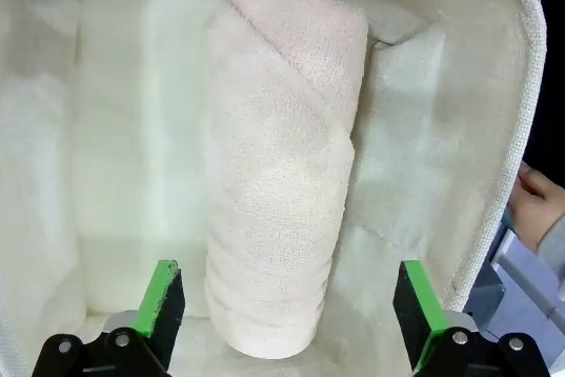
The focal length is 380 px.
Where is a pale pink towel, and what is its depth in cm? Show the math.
Position in the image: (279, 170)
Opposite edges: (207, 168), (348, 181)
Size in pixels = sqrt((348 - 207)**2 + (181 - 168)**2) = 142 px
Actual size ~ 6.8 cm
Distance = focal length * actual size / size in pixels = 380 * 6.8 / 142 = 18.2 cm
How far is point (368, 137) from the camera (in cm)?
23.4
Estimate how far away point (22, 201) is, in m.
0.151
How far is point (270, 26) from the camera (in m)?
0.149
